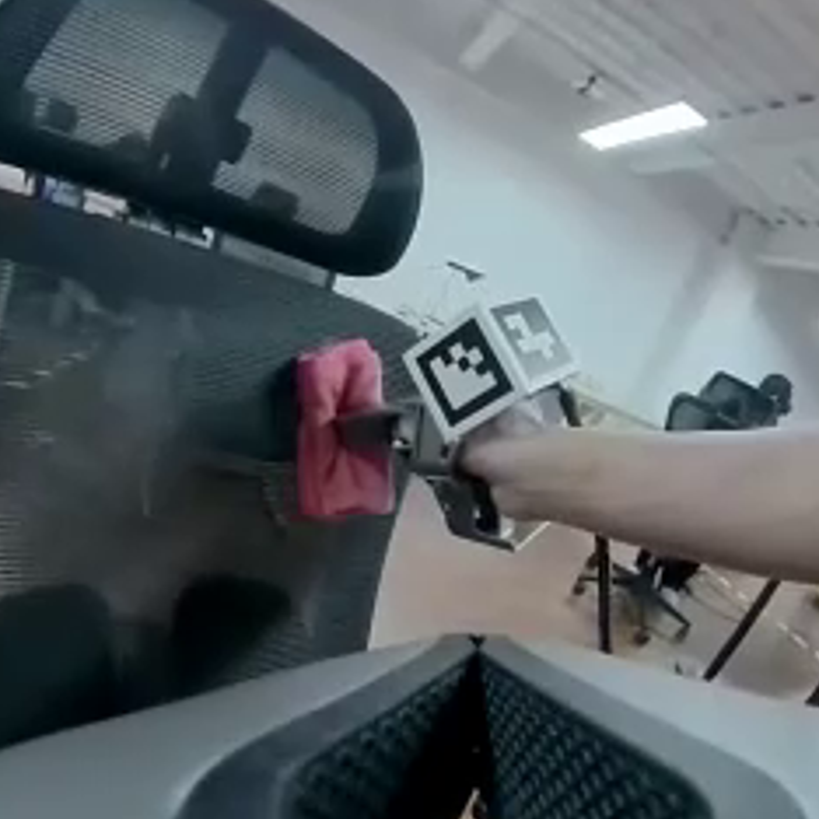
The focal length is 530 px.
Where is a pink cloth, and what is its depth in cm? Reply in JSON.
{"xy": [337, 379], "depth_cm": 39.0}
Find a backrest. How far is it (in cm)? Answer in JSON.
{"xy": [19, 425], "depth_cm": 23.7}
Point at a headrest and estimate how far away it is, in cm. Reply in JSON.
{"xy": [134, 75], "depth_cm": 24.9}
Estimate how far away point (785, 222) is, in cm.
392.5
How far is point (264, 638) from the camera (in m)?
0.35
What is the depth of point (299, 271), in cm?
38.6
